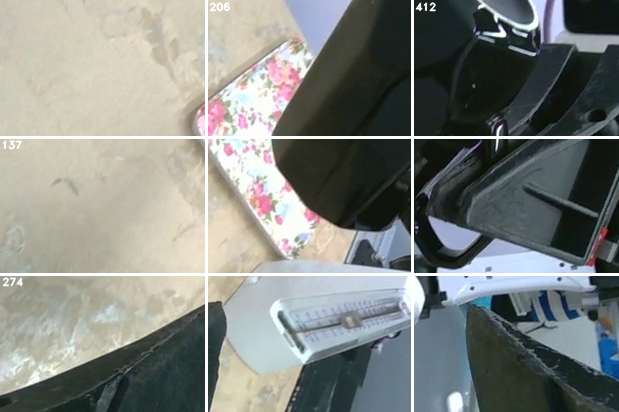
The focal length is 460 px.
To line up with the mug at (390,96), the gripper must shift right.
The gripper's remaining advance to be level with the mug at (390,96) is 63 mm.
